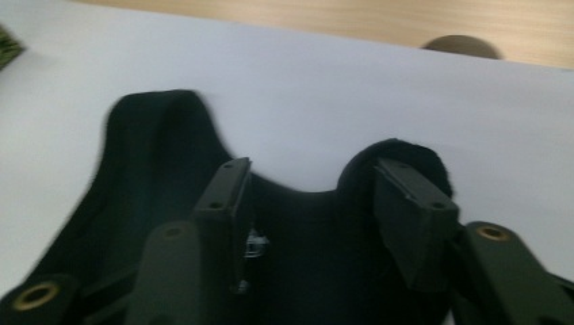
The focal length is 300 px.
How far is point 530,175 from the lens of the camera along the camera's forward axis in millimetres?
127

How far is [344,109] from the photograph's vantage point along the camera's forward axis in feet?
0.532

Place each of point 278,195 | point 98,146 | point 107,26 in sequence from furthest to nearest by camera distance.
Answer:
point 107,26
point 98,146
point 278,195

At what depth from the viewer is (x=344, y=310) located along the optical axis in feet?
0.304

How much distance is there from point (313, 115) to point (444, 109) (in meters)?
0.068

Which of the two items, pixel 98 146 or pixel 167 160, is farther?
pixel 98 146

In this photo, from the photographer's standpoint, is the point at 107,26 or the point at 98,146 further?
the point at 107,26

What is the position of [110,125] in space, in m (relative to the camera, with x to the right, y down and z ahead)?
(-0.105, -0.022, 0.175)

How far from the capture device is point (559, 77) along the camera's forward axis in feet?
0.485

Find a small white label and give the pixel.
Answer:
[253,244]

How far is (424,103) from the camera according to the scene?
0.154 m

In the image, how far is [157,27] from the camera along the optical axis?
0.770 ft

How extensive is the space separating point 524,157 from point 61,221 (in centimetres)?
23.3

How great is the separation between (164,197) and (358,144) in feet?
0.323

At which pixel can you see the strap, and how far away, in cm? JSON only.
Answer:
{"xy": [406, 153], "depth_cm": 12.0}

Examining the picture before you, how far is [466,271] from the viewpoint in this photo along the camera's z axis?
6.2 centimetres

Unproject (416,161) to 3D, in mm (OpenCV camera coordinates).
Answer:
(52, 0, 118)

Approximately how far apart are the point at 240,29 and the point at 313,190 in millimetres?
143

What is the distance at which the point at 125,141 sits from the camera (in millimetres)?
167
